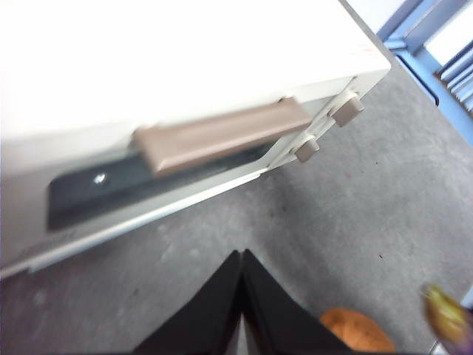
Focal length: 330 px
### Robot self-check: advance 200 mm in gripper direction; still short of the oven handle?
No.

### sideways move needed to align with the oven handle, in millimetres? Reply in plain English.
14 mm left, roughly.

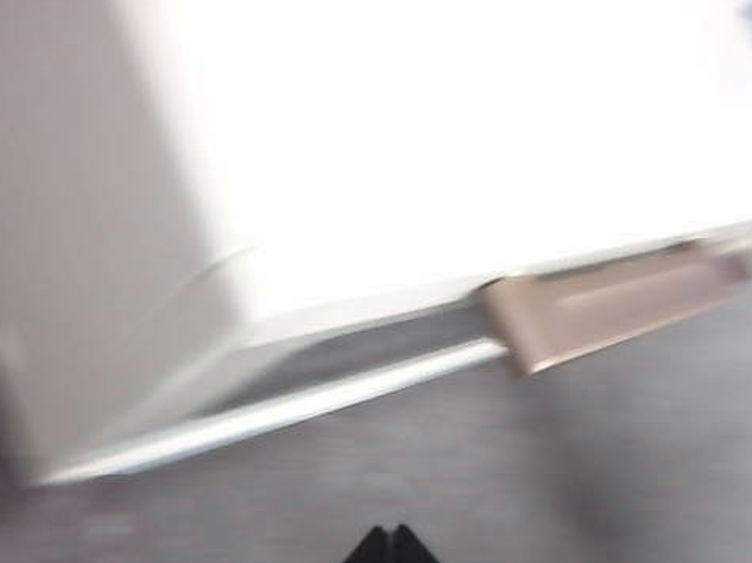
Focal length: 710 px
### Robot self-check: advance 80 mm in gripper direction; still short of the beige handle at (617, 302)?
Yes.

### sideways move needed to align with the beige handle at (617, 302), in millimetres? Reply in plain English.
68 mm right, roughly.

